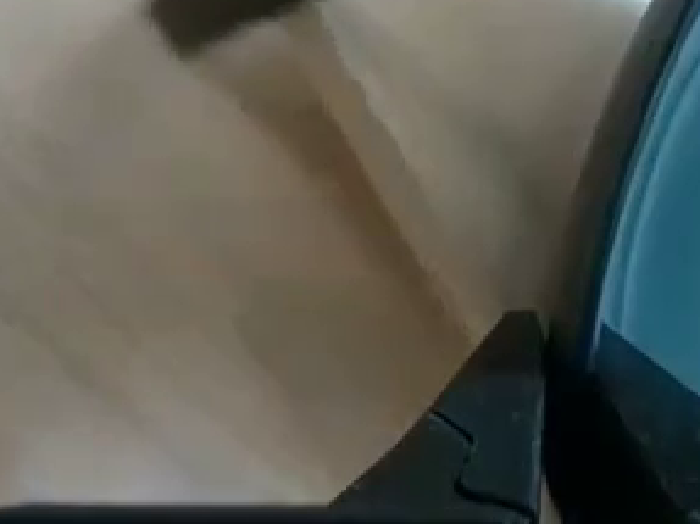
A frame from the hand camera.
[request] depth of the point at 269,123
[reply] The depth is 146 millimeters.
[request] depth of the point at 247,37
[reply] The depth is 143 millimeters.
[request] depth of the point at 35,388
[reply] The depth is 131 millimeters.
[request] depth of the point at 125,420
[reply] The depth is 138 millimeters.
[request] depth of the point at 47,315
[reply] The depth is 131 millimeters.
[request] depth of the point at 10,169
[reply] The depth is 127 millimeters.
